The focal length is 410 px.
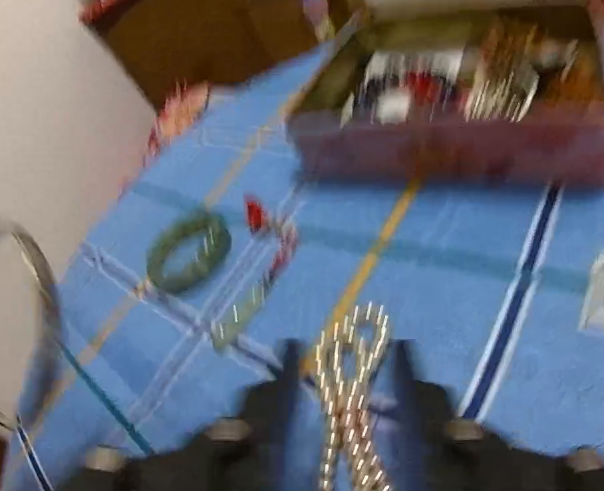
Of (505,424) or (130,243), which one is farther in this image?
(130,243)

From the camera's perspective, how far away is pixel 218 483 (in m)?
0.064

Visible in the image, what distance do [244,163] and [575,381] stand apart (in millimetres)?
279

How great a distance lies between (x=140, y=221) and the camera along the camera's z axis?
0.341 meters

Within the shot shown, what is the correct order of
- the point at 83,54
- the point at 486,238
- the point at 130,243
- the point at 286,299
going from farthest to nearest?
the point at 83,54, the point at 130,243, the point at 286,299, the point at 486,238

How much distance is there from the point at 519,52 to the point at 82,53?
4.544ft

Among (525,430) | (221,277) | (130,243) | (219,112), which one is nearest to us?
(525,430)

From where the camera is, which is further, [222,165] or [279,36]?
[279,36]

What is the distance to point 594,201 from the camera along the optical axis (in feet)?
0.536

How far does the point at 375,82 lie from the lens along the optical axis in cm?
29.1

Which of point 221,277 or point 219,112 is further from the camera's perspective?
point 219,112

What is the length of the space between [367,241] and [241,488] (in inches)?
6.67

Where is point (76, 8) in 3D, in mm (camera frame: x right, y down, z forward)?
(-801, -812, 1080)

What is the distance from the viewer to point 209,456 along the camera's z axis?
6.9cm

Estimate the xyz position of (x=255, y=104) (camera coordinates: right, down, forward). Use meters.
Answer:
(-0.048, -0.137, 0.382)

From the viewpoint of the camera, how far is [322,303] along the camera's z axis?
8.15 inches

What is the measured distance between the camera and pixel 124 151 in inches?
51.94

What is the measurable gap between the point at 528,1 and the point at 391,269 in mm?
224

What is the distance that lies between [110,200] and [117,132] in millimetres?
242

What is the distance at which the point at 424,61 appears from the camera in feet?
0.993

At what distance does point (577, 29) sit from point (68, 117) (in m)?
1.331

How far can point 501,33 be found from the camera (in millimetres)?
231

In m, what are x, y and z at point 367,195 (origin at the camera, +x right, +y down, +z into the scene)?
(0.039, -0.030, 0.243)
